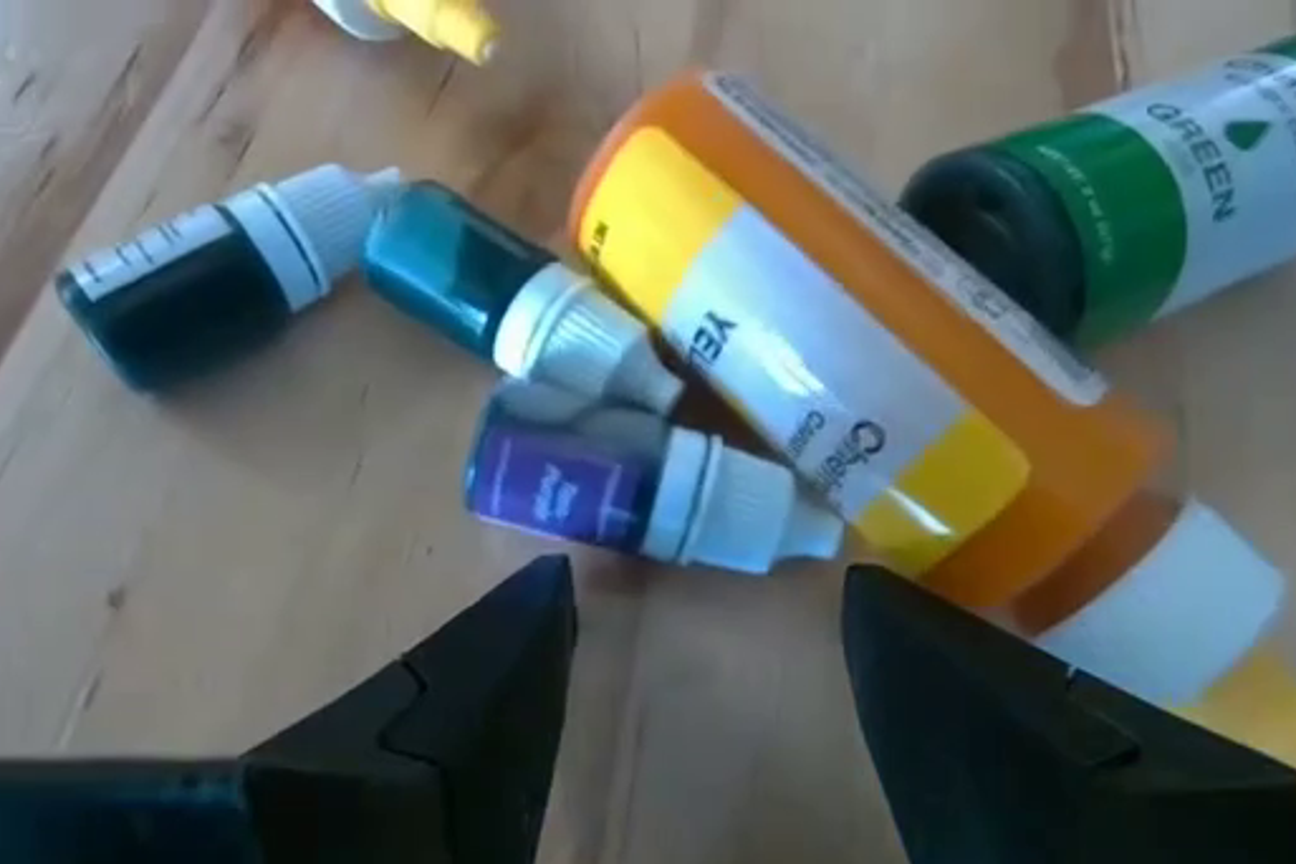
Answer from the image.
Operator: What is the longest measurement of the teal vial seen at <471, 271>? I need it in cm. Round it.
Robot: 5
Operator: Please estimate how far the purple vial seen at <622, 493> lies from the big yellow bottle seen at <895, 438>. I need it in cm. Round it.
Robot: 3
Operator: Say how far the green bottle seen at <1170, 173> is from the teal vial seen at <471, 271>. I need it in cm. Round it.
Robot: 10
